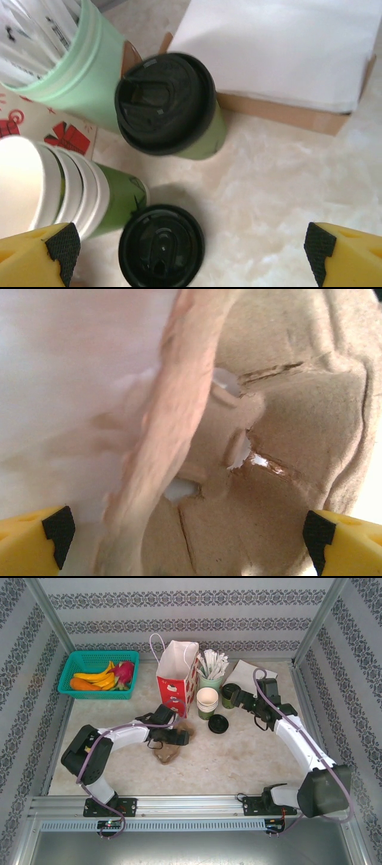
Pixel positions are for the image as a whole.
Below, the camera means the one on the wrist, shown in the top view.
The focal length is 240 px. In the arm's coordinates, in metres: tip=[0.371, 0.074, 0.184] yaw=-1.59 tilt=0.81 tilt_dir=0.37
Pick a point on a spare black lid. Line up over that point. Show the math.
Spare black lid: pixel (161, 246)
Spot straight below the gripper: (253, 222)
Gap right in the picture ≈ -0.095 m
Gap up in the picture ≈ -0.025 m
Picture right, in the arm's axes = (cos(yaw), sin(yaw)) = (cos(-1.59), sin(-1.59)) = (-0.019, -1.000)
Picture up, in the arm's axes = (-sin(yaw), cos(yaw)) = (1.000, -0.019)
Move = gap right × picture right + gap up × picture up = -0.095 × (-0.019, -1.000) + (-0.025) × (1.000, -0.019) = (-0.023, 0.095) m
New position = tip + move = (0.371, 0.074) + (-0.023, 0.095) = (0.348, 0.169) m
Distance to move = √((-0.023)² + 0.095²) = 0.098 m
Lined up before moving (within 0.02 m)? 0.098 ≥ 0.02, so no
